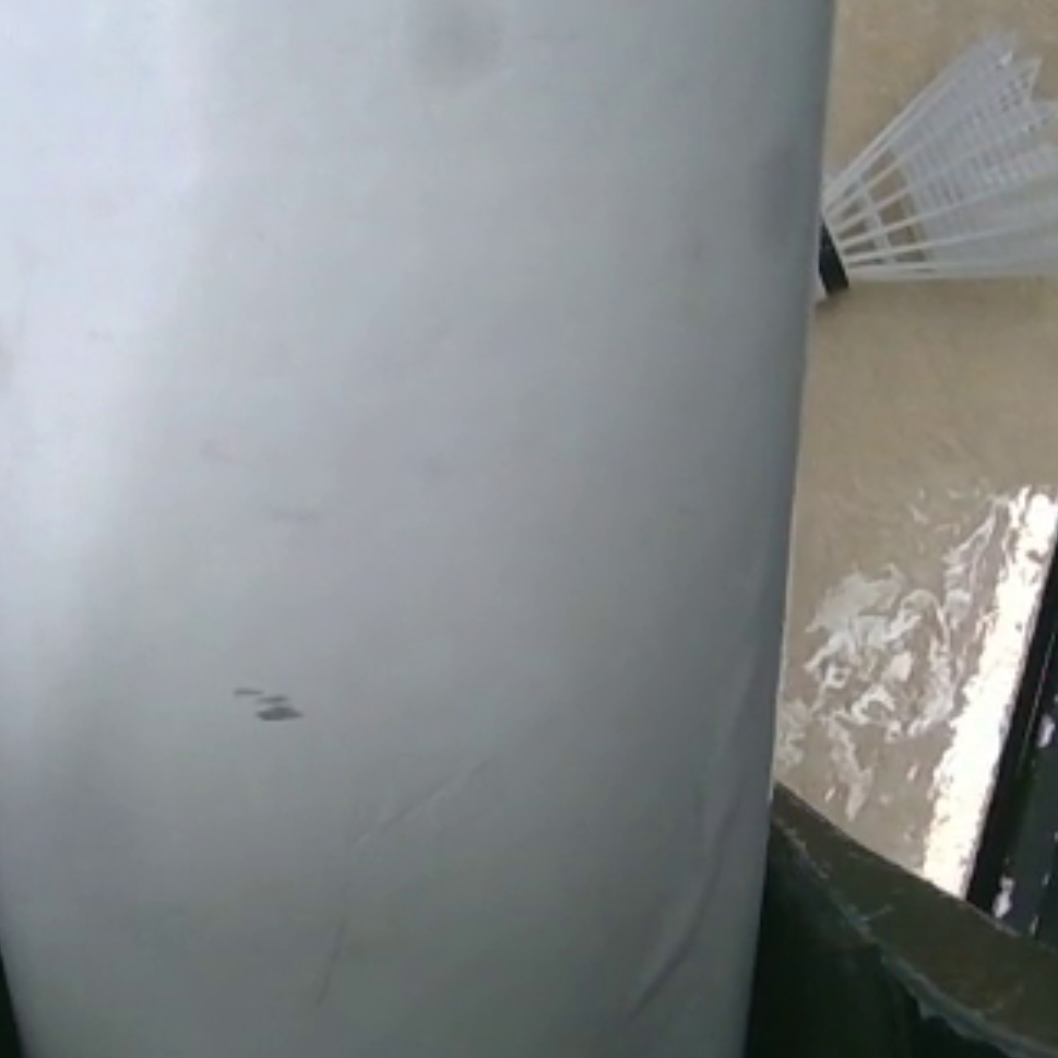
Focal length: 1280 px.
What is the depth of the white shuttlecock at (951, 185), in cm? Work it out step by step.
Real span ≈ 4.8 cm
Edge pixels: (942, 74), (959, 277)
Span in pixels = √((959 − 942)² + (277 − 74)²) = 204 px
Depth = focal length × real span / span in pixels = 1280 × 4.8 / 204 = 30.1 cm
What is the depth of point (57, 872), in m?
0.081
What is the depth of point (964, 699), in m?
0.306
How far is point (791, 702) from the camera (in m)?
0.312
